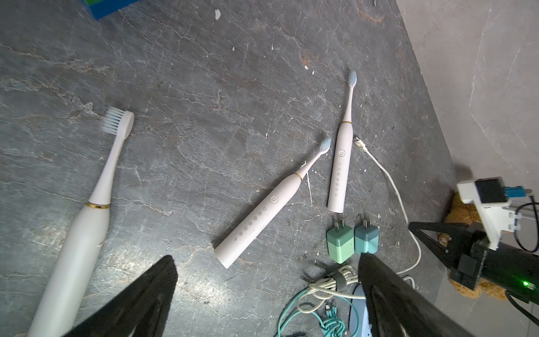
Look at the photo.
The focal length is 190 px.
**From the wrist camera, does the big toothbrush @ [345, 135] show up left or right of the gripper?
A. left
B. right**
B.

**left or right of the jaws: the green adapter @ [339, 235]
A. right
B. left**
A.

**What is the depth gap between the gripper fingertips and the big toothbrush @ [345, 135], along the approach direction only?
A. 0.226 meters
B. 0.112 meters**
A.

